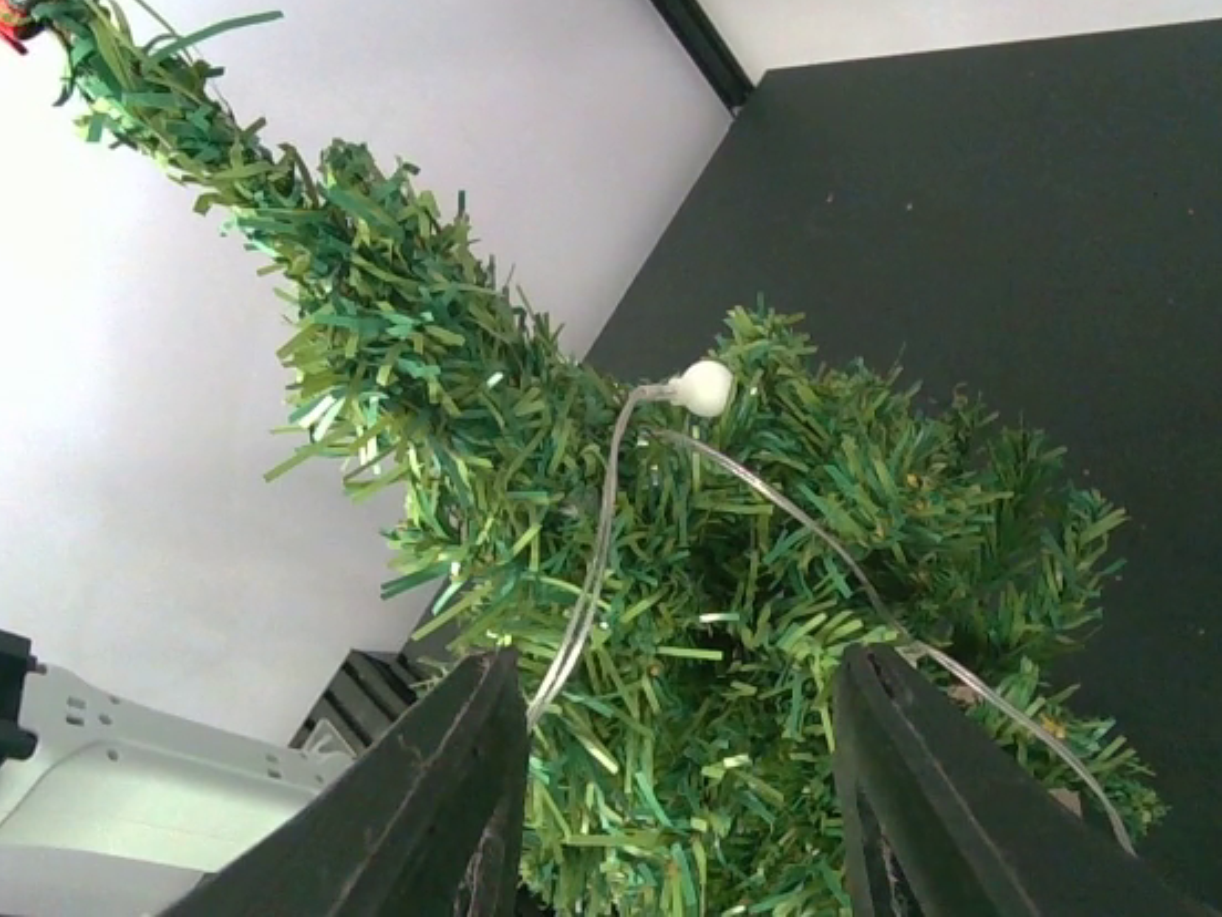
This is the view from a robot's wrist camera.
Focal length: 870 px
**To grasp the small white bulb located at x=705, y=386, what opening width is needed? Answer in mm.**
16 mm

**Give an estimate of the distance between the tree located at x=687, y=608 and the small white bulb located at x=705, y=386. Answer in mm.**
59 mm

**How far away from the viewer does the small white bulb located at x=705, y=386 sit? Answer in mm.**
234 mm

